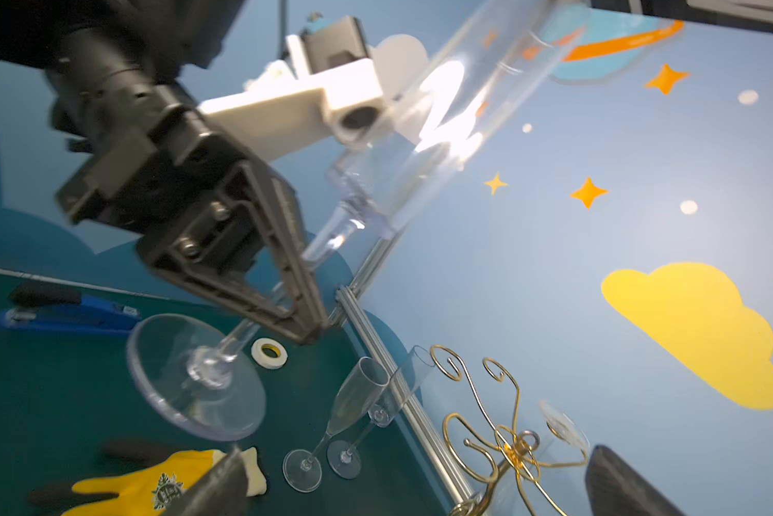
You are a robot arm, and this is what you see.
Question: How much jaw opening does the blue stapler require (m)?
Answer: 0.063

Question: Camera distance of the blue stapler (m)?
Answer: 0.505

